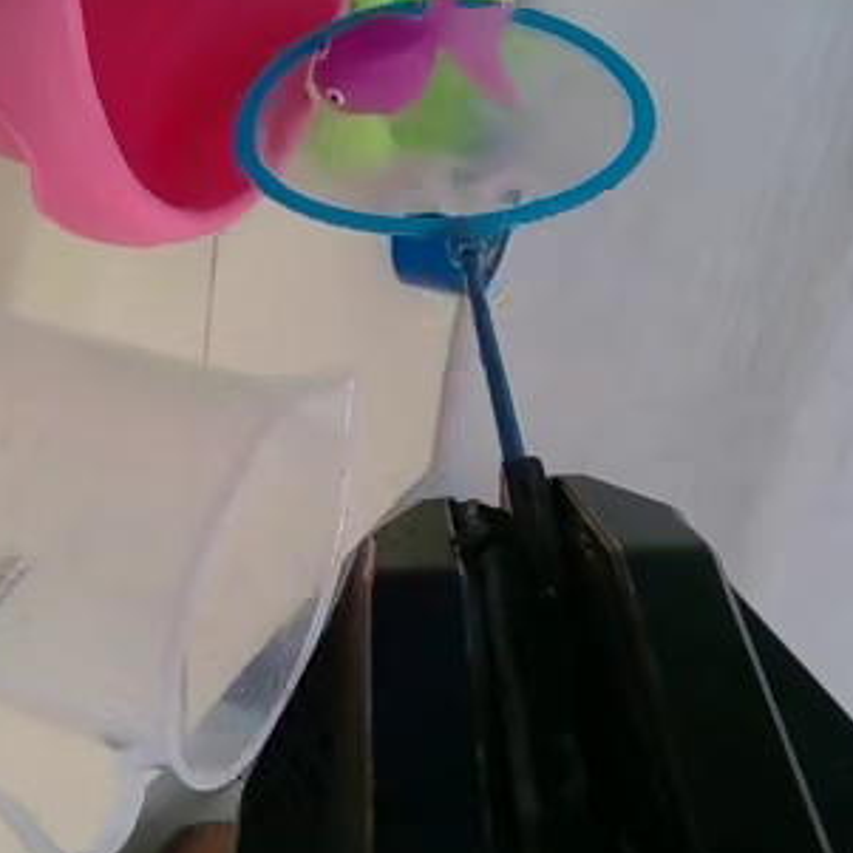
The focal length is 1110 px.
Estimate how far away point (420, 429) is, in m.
0.655
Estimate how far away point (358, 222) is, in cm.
19.3
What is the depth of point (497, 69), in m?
0.209
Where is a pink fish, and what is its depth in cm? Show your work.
Position in the image: (375, 69)
Edge pixels: (344, 34), (508, 18)
Size in the image = √((508 - 344)² + (34 - 18)²) = 165 px
Actual size ≈ 3.3 cm
Depth = focal length · actual size / size in the image = 1110 · 3.3 / 165 = 22.2 cm
